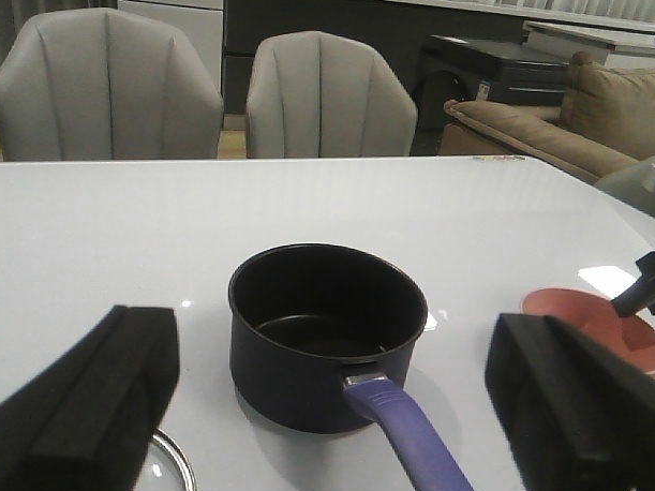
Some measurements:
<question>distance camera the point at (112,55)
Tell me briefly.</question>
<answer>The distance from the camera to the point at (112,55) is 1237 mm.</answer>
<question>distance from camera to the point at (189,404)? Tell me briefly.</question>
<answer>The depth of the point at (189,404) is 440 mm.</answer>
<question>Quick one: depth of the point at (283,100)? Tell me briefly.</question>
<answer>In this image, the depth of the point at (283,100) is roughly 1355 mm.</answer>
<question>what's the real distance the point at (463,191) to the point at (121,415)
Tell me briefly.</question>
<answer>Going straight from the point at (463,191) to the point at (121,415) covers 906 mm.</answer>
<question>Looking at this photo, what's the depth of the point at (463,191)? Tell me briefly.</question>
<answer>In this image, the depth of the point at (463,191) is roughly 937 mm.</answer>
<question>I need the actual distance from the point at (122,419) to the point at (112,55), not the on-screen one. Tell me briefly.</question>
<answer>The distance separating the point at (122,419) and the point at (112,55) is roughly 1337 mm.</answer>
